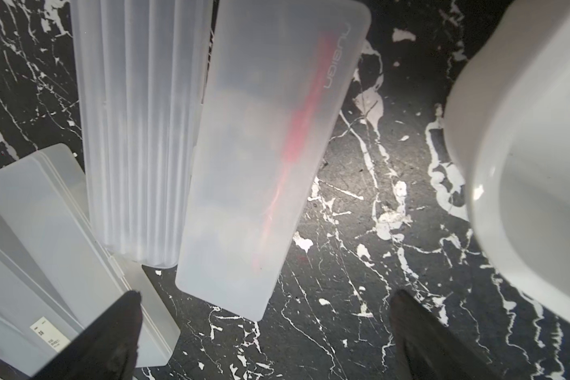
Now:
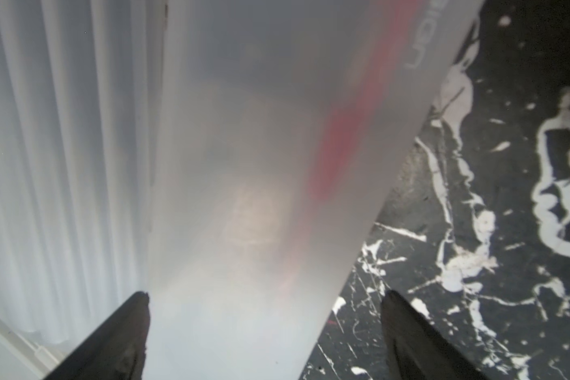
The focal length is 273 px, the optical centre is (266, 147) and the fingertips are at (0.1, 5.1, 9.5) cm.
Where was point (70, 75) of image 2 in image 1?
[155, 83]
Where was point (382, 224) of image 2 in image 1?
[334, 187]
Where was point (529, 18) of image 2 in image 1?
[410, 63]
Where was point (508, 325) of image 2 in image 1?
[426, 269]
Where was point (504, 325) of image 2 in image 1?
[423, 269]
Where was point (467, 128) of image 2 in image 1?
[382, 125]
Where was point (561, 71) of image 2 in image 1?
[432, 94]
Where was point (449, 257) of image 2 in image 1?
[379, 213]
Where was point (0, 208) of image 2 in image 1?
[104, 158]
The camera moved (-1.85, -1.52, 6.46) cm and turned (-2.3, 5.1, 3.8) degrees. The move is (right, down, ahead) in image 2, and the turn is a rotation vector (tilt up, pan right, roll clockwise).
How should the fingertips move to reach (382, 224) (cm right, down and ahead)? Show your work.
In image 1: (334, 187)
Lens distortion: small
Corrected for the turn = (334, 187) rotated by (2.3, -5.1, -3.8) degrees = (311, 172)
Disparity in x = 311 - 382 = -71 px
Pixels from centre = 311 - 266 = 45 px
Depth = (focal length * move right - pixels from centre * move ahead) / disparity = (273 * (-1.85) - 45 * 6.46) / (-71) = (-505.05 - 290.7) / (-71) = -795.75 / (-71) = 11.2 cm
Right of the camera: about 4.8 cm
Down from the camera: about 3.0 cm
From the fingertips = (right, down, depth) - fingertips = (4.8, 3.0, 11.2) - (0.1, 5.1, 9.5) = (4.7, -2.1, 1.7) cm
Would the fingertips close on that exact spot? no
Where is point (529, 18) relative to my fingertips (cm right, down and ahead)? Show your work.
In image 1: (410, 63)
Lens distortion: small
Corrected for the turn = (410, 63) rotated by (2.3, -5.1, -3.8) degrees = (376, 46)
Disparity in x = 376 - 529 = -153 px
Pixels from centre = 376 - 266 = 110 px
Depth = (focal length * move right - pixels from centre * move ahead) / disparity = (273 * (-1.85) - 110 * 6.46) / (-153) = (-505.05 - 710.6) / (-153) = -1215.65 / (-153) = 7.9 cm
Right of the camera: about 7.6 cm
Down from the camera: about -3.5 cm
From the fingertips = (right, down, depth) - fingertips = (7.6, -3.5, 7.9) - (0.1, 5.1, 9.5) = (7.5, -8.6, -1.6) cm
Would the fingertips close on that exact spot? no
